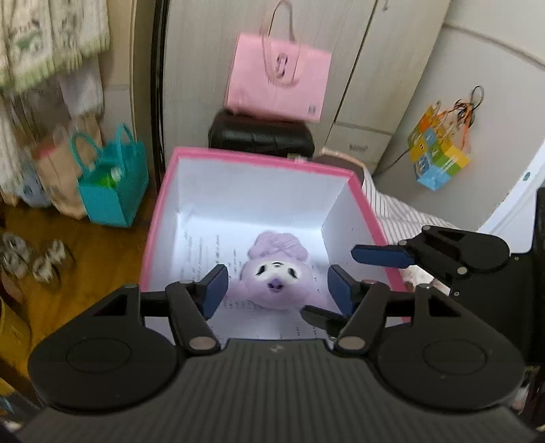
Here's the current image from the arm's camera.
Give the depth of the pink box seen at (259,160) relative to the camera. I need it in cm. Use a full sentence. Measured from the camera, the pink box seen at (259,160) is 26.3 cm away.
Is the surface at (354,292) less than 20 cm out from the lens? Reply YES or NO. YES
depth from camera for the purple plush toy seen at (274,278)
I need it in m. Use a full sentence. The estimated depth of the purple plush toy seen at (274,278) from the camera is 0.243 m.
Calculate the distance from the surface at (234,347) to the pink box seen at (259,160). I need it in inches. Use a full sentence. As the crow flies, the surface at (234,347) to the pink box seen at (259,160) is 8.8 in.
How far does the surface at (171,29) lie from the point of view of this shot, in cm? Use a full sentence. In camera coordinates, the surface at (171,29) has a depth of 62.8 cm.
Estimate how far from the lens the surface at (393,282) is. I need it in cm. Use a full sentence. The estimated depth of the surface at (393,282) from the camera is 20.0 cm.
